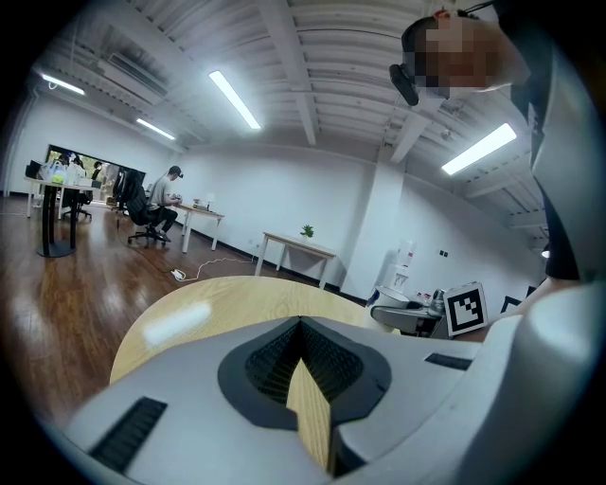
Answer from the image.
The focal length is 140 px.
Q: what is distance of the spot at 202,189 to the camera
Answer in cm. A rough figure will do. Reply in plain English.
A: Relative to the camera, the spot at 202,189 sits at a depth of 351 centimetres.
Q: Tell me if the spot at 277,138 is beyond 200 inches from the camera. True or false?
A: False.
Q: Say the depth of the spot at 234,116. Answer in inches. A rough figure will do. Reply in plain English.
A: The z-distance from the camera to the spot at 234,116 is 99 inches.
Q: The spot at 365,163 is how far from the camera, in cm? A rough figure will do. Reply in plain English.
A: Along the camera's viewing axis, the spot at 365,163 is 259 centimetres out.
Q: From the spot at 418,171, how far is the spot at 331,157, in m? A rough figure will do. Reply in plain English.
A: The actual distance between the spot at 418,171 and the spot at 331,157 is close to 1.83 metres.
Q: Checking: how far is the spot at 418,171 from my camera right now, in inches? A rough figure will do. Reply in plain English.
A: Seen from the camera, the spot at 418,171 lies at a depth of 91 inches.
